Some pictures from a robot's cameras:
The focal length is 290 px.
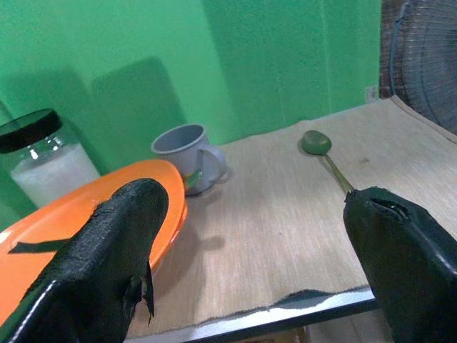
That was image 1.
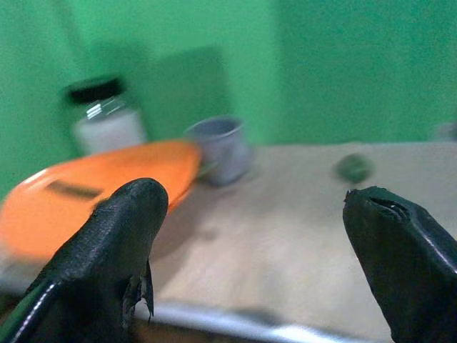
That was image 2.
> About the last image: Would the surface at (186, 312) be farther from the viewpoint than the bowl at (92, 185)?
no
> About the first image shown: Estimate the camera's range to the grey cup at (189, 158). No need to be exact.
Measured from the camera, the grey cup at (189, 158) is 37 centimetres away.
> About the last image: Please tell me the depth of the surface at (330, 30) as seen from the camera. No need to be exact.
Along the camera's viewing axis, the surface at (330, 30) is 39 centimetres out.
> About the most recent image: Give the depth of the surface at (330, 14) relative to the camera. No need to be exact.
The surface at (330, 14) has a depth from the camera of 38 centimetres.
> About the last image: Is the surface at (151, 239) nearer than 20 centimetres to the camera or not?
yes
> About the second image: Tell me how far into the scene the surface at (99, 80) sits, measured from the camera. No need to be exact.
The distance from the camera to the surface at (99, 80) is 46 centimetres.
